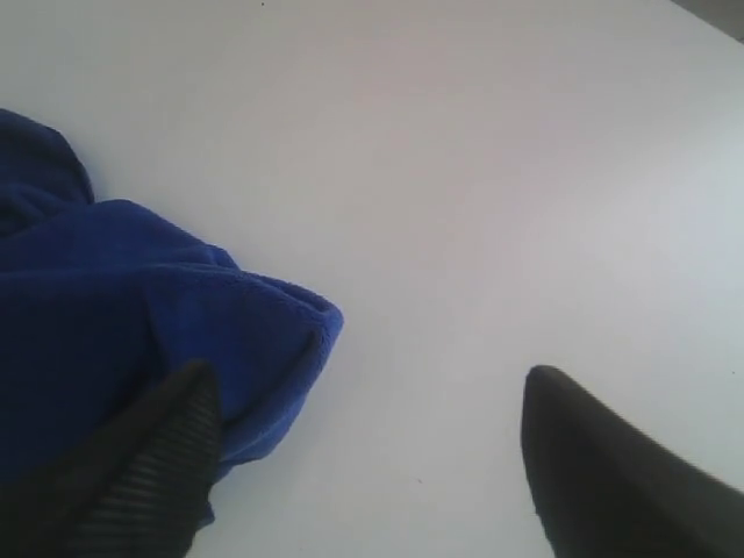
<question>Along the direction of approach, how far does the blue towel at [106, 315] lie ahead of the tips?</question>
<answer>About 162 millimetres.</answer>
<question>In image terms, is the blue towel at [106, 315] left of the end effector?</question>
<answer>yes</answer>
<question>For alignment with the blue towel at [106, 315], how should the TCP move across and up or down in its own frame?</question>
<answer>131 millimetres to the left, 58 millimetres down.</answer>
